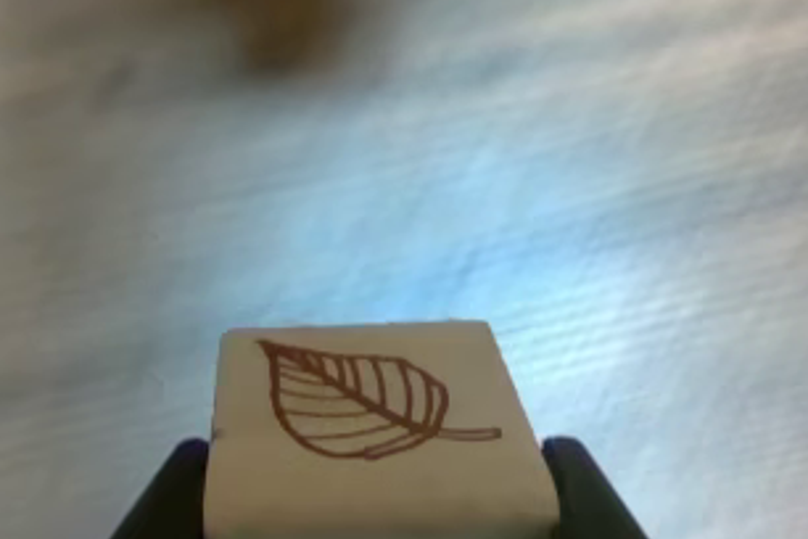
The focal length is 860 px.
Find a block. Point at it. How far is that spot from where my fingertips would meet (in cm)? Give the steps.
Where the fingertips would meet: pixel (358, 490), depth ≈ 9.5 cm
Block: pixel (378, 484), depth ≈ 7.4 cm
Ahead = object depth - fingertip depth = 7.4 - 9.5 = -2.1 cm
Right of the fingertips ≈ 0.2 cm
Down from the fingertips ≈ -0.8 cm
Straight-line distance = √(ahead² + right² + down²) = √((-2.1)² + 0.2² + (-0.8)²) = 2.3 cm
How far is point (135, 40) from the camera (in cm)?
13.0
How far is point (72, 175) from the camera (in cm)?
14.0
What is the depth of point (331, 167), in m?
0.14
